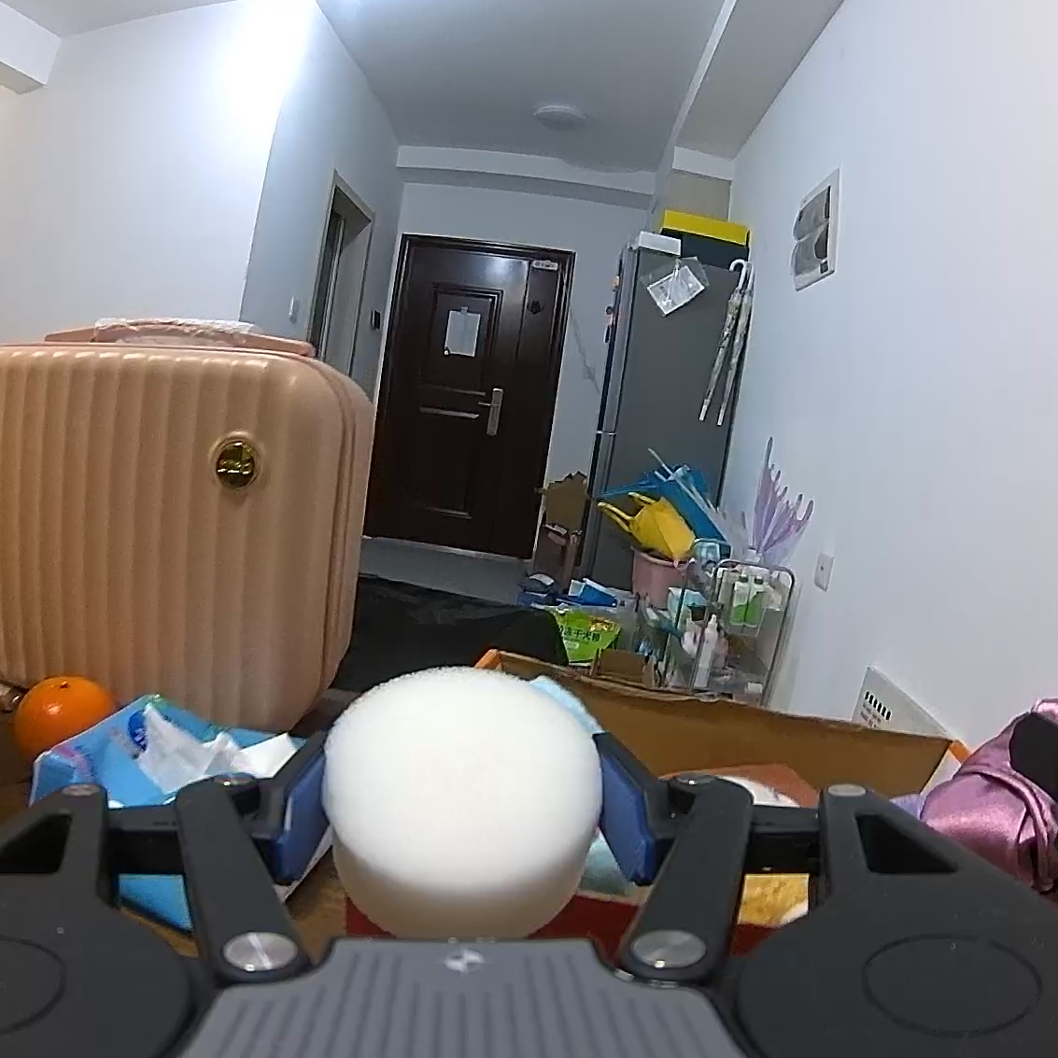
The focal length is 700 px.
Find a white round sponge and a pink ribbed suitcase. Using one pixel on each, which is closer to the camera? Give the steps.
White round sponge: at (462, 785), depth ~ 11.8 cm
Pink ribbed suitcase: at (135, 514), depth ~ 36.9 cm
Depths: 11.8 < 36.9
Closer: white round sponge
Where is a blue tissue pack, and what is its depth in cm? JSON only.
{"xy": [163, 757], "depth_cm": 28.8}
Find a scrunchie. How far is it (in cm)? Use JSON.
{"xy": [994, 804], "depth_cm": 15.7}
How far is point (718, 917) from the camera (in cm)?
6.5
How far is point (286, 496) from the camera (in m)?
0.364
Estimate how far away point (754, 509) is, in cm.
238.4
